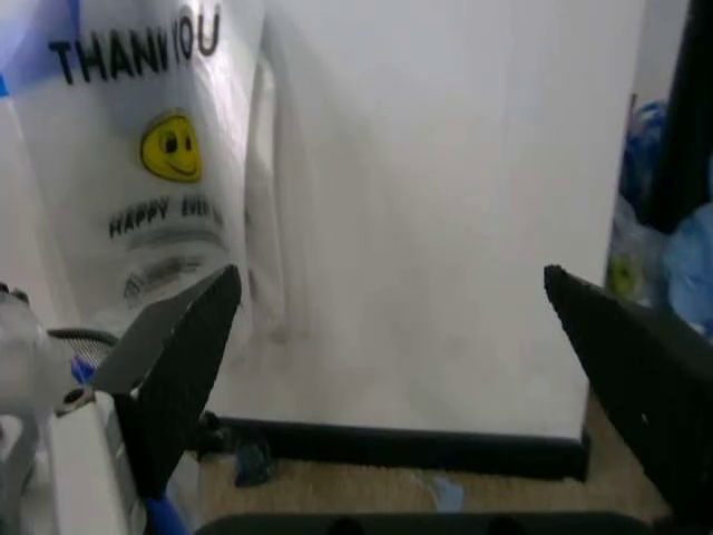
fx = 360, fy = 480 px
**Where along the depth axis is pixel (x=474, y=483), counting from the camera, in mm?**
509 millimetres

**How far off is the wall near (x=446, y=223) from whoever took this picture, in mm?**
445 millimetres

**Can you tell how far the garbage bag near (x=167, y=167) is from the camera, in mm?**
446 millimetres

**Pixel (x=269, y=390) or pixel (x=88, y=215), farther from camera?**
Pixel (x=269, y=390)

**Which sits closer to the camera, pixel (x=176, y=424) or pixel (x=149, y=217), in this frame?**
Pixel (x=176, y=424)

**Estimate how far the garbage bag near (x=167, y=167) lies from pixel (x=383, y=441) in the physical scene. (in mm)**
404 millimetres

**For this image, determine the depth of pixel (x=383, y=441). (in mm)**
532 millimetres

